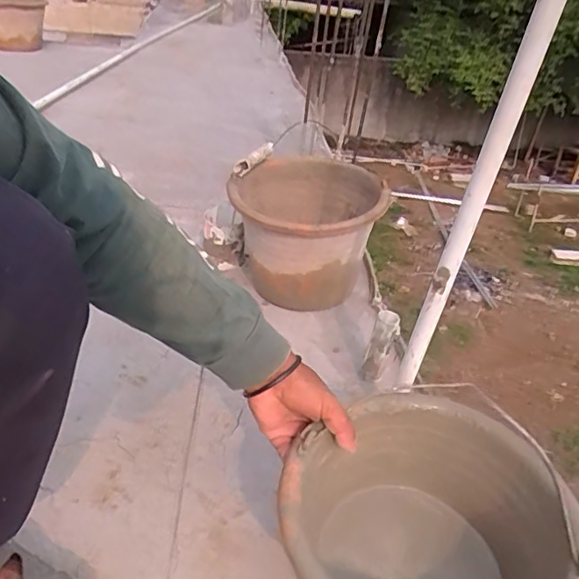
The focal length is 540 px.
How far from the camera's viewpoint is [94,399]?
2.493 ft

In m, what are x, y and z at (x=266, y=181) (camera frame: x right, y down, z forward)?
(-0.045, -0.209, 1.050)

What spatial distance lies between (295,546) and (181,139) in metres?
1.48

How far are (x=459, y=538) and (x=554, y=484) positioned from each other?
114 millimetres

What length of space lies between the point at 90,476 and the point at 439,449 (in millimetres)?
411

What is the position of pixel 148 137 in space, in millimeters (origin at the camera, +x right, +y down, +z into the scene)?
(-437, -472, 1690)

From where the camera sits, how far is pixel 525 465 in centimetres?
52.0

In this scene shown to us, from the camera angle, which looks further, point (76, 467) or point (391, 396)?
point (76, 467)

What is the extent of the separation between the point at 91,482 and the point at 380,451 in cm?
34.4

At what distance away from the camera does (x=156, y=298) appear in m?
0.44

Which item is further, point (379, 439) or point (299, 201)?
point (299, 201)

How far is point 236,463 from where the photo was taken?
690mm

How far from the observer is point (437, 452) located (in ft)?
1.89

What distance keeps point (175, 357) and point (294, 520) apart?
17.66 inches

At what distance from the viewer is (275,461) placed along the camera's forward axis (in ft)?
2.25

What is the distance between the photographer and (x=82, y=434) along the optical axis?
70.5cm

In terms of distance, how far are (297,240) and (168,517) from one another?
0.43m

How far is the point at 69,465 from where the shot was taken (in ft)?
2.18

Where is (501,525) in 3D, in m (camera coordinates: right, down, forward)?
(0.210, 0.233, 0.539)

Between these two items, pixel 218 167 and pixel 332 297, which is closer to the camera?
pixel 332 297

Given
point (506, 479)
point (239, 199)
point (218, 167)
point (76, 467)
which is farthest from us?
point (218, 167)

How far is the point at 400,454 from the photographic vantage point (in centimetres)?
58.2

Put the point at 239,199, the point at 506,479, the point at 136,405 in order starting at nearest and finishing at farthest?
the point at 506,479, the point at 136,405, the point at 239,199
